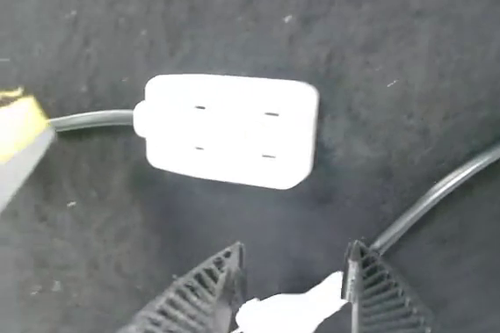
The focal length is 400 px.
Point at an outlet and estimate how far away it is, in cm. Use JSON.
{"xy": [235, 129], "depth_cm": 11.4}
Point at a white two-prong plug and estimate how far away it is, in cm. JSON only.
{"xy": [278, 324], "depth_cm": 13.7}
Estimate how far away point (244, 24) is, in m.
0.126
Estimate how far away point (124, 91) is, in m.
0.139
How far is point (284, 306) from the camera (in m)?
0.139
